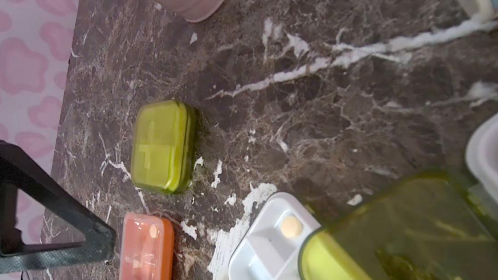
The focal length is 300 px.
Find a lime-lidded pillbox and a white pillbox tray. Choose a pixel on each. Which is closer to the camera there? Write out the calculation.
Lime-lidded pillbox: at (163, 136), depth ≈ 23.6 cm
White pillbox tray: at (264, 279), depth ≈ 16.1 cm
Compare the depths: 16.1 < 23.6
Closer to the camera: white pillbox tray
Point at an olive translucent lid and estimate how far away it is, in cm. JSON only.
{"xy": [413, 279], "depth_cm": 12.7}
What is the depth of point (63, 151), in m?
0.495
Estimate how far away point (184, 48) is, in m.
0.265
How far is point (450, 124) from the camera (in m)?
0.122
